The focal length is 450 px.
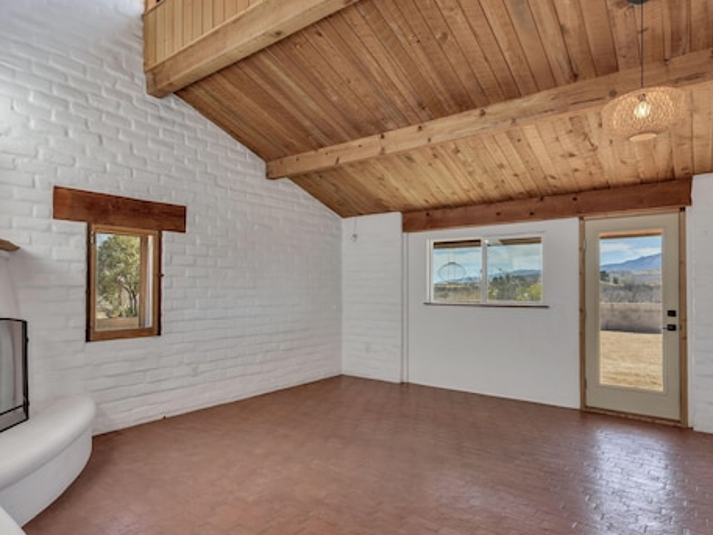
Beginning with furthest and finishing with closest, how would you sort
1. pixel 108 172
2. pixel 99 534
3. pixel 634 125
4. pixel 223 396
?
pixel 223 396
pixel 108 172
pixel 634 125
pixel 99 534

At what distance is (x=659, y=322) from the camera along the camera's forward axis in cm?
482

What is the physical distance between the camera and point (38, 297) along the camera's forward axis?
10.9ft

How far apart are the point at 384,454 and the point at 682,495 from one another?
188 cm

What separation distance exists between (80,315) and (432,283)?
167 inches

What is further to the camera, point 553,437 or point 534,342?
point 534,342

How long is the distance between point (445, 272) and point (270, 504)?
4140 millimetres

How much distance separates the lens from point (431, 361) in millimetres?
6108

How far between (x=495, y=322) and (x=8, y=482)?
16.2 ft

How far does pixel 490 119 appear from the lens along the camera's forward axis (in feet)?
12.9

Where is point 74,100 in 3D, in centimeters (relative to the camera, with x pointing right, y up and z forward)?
(-243, 143, 370)

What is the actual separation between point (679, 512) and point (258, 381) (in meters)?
3.92

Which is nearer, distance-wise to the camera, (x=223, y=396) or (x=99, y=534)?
(x=99, y=534)

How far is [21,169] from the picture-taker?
3.30 metres

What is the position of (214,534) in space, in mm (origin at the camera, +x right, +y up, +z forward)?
(-748, -1402, 2292)

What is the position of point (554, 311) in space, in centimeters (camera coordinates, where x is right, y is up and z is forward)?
(218, -49, 532)

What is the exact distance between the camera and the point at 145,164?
421cm

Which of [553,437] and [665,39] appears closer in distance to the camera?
[665,39]

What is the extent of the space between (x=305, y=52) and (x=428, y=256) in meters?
3.28

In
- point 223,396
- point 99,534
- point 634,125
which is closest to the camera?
point 99,534

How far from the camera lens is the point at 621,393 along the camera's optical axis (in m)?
4.95

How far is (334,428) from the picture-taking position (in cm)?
416

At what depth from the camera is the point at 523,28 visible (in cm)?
322
